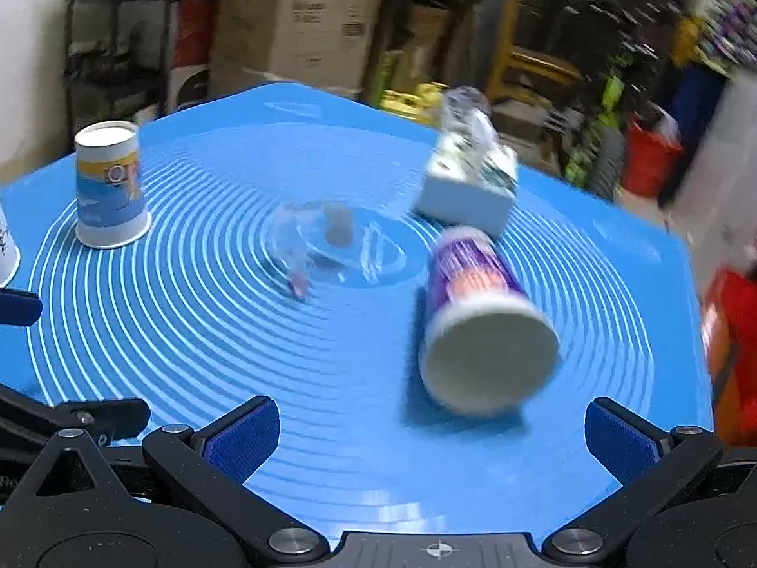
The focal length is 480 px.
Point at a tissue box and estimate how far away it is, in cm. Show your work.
Pixel: (457, 196)
Edge pixels: (426, 171), (515, 196)
Span in pixels = sqrt((515 - 426)^2 + (196 - 171)^2) = 92 px
True span ≈ 8.5 cm
Depth = focal length * true span / span in pixels = 480 * 8.5 / 92 = 44.3 cm
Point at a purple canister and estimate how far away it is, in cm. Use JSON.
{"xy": [489, 351], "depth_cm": 25.9}
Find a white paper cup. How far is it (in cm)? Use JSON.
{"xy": [113, 214], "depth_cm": 29.7}
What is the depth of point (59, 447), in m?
0.066
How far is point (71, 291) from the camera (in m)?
0.264
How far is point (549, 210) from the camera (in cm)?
55.1
